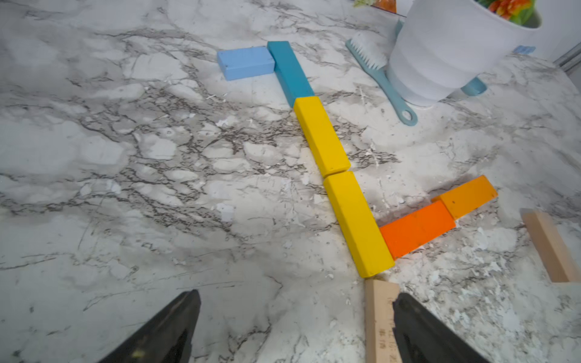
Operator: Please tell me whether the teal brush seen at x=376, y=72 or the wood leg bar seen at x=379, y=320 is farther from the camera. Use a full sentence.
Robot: Out of the teal brush seen at x=376, y=72 and the wood leg bar seen at x=379, y=320, the one further from the camera is the teal brush.
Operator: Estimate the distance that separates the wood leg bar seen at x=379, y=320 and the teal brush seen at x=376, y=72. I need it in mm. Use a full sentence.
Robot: The distance separating the wood leg bar seen at x=379, y=320 and the teal brush seen at x=376, y=72 is roughly 297 mm.
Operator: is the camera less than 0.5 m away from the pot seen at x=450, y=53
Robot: yep
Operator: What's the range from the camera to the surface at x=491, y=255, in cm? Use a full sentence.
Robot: Along the camera's viewing axis, the surface at x=491, y=255 is 22.6 cm out.
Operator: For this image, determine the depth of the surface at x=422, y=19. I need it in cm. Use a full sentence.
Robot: From the lens, the surface at x=422, y=19 is about 22.8 cm away.
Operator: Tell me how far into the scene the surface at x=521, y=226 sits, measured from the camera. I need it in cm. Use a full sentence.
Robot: The z-distance from the camera to the surface at x=521, y=226 is 25.4 cm.
